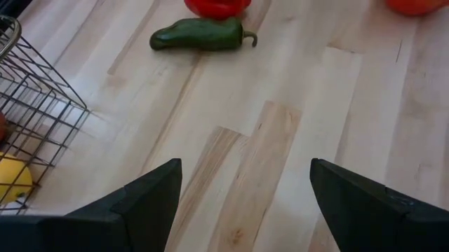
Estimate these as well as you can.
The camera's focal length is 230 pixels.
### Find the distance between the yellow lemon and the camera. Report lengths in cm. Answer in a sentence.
I'd estimate 24.0 cm.

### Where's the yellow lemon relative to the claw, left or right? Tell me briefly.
Left, no doubt.

